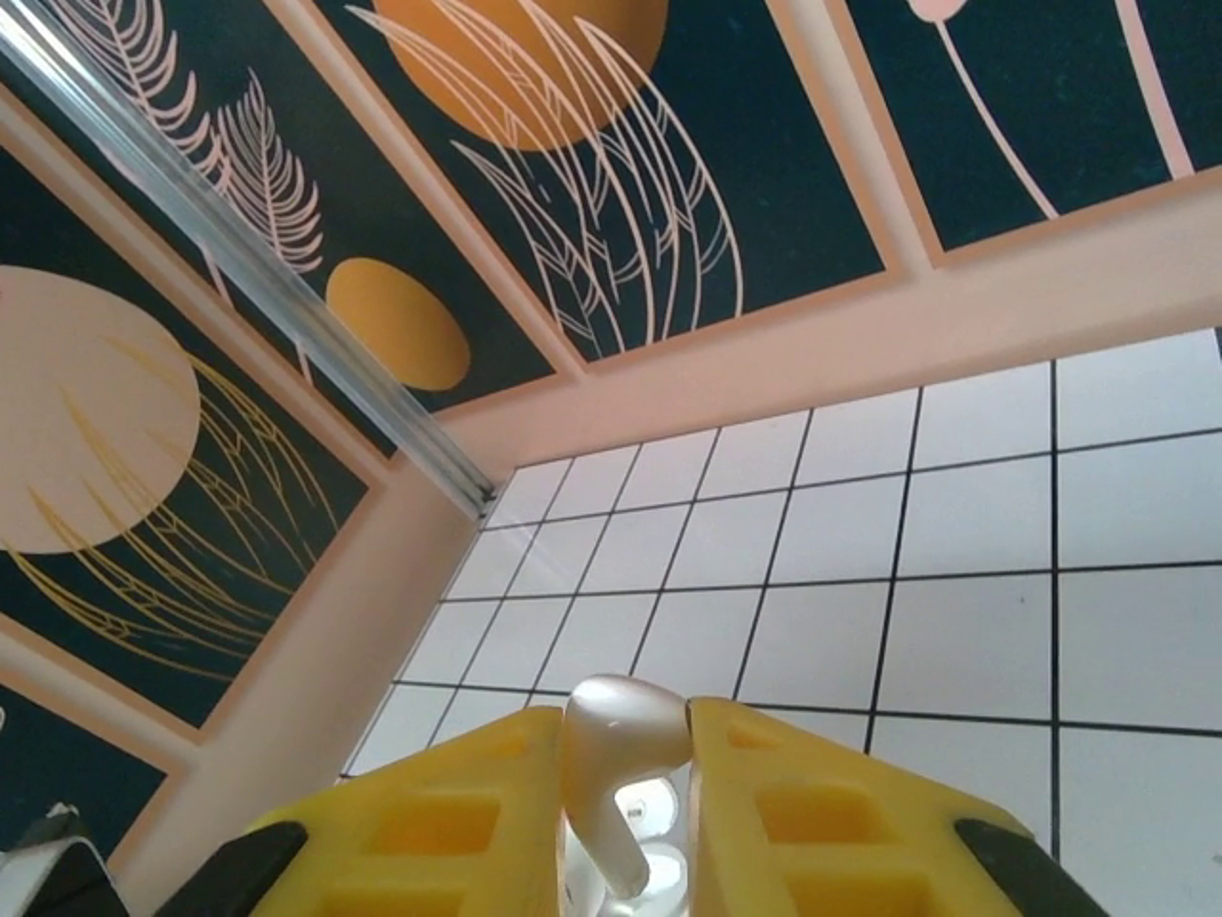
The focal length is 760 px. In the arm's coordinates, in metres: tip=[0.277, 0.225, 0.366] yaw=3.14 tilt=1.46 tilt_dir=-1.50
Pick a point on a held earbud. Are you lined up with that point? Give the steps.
Held earbud: pixel (615, 736)
Spot straight below the gripper: (627, 744)
Offset right in the image ≈ 0.000 m
Offset up in the image ≈ -0.001 m
Image right, in the arm's axes = (cos(yaw), sin(yaw)) = (cos(3.14), sin(3.14)) = (-1.000, 0.002)
Image up, in the arm's axes = (-sin(yaw), cos(yaw)) = (-0.002, -1.000)
Move = offset right × image right + offset up × image up = 0.000 × (-1.000, 0.002) + (-0.001) × (-0.002, -1.000) = (0.000, 0.001) m
Goal = tip + move = (0.277, 0.225) + (0.000, 0.001) = (0.277, 0.226) m
Distance to move = √(0.000² + 0.001²) = 0.001 m
Lined up (within 0.02 m)? 0.001 < 0.02, so yes
